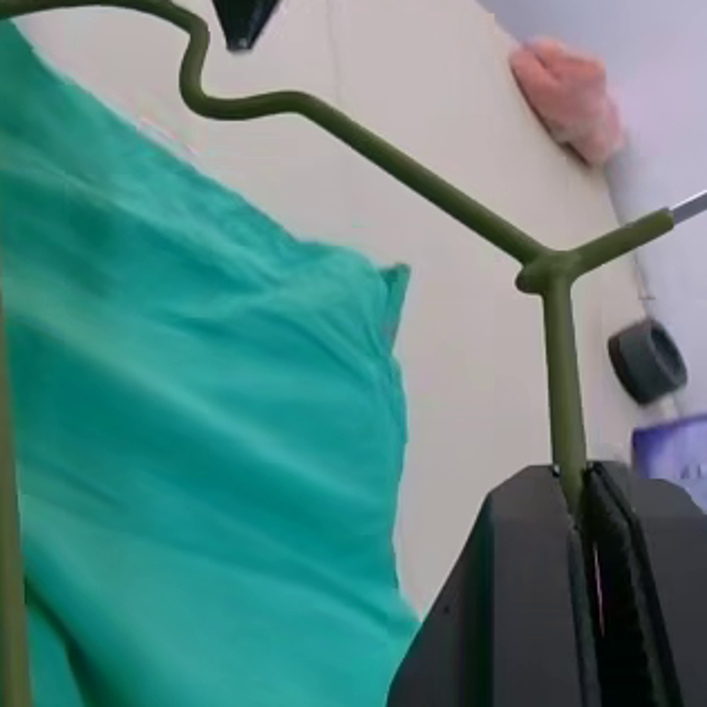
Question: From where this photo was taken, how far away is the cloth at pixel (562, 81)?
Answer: Roughly 767 millimeters.

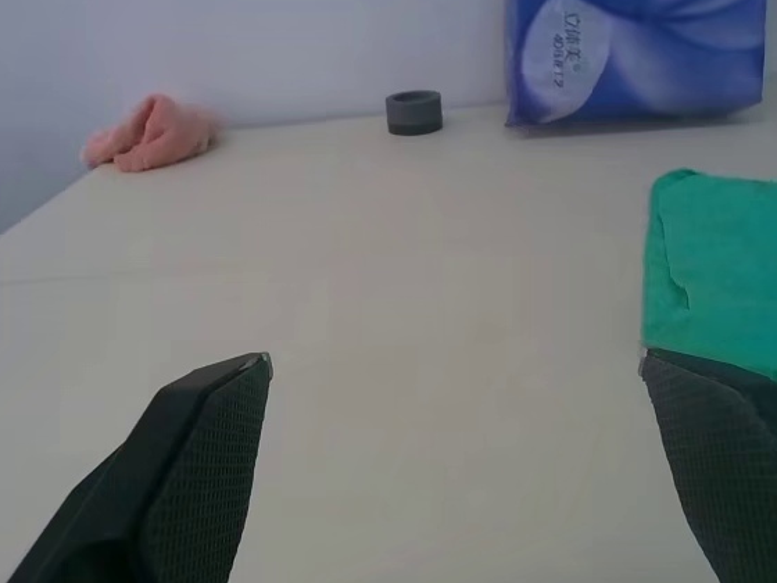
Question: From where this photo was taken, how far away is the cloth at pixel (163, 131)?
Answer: Roughly 579 millimeters.

